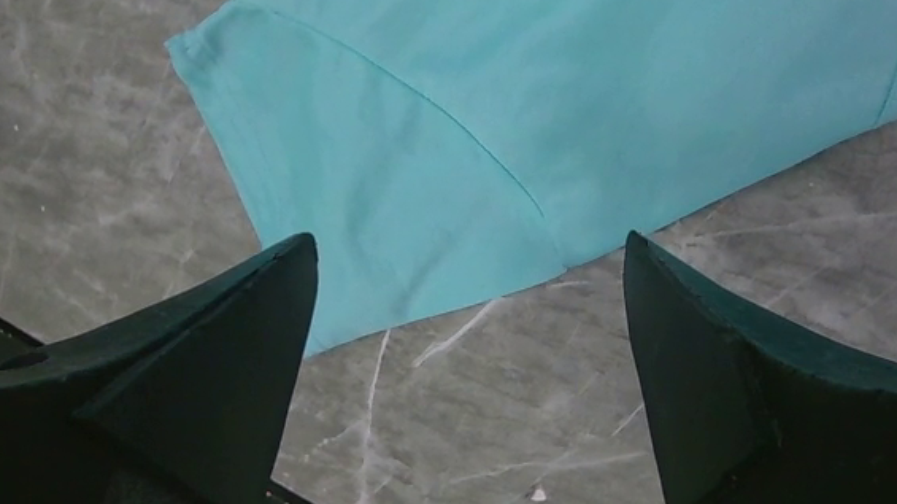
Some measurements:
Would you say the cloth at (527, 26) is left or right of the gripper?
Right.
Determine the axial distance between the fingertips and the cloth at (527, 26). Use cm. A rough figure will do.
12 cm.
